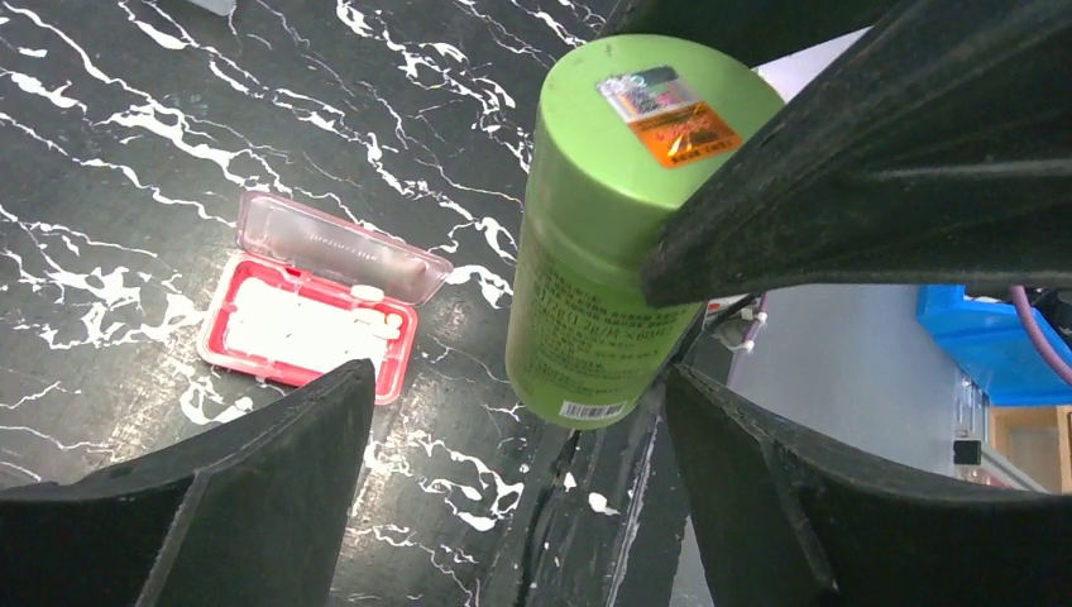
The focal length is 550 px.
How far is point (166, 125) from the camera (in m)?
0.323
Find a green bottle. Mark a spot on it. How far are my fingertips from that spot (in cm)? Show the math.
Where the fingertips would meet: pixel (517, 373), depth ~ 14.9 cm
Green bottle: pixel (652, 104), depth ~ 10.1 cm
Forward = object depth - fingertip depth = 10.1 - 14.9 = -4.8 cm
Right of the fingertips ~ 2.6 cm
Down from the fingertips ~ -5.5 cm
Distance = sqrt(forward**2 + right**2 + down**2) = sqrt((-4.8)**2 + 2.6**2 + (-5.5)**2) = 7.7 cm
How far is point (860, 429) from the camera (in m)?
0.582
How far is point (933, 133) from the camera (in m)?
0.068
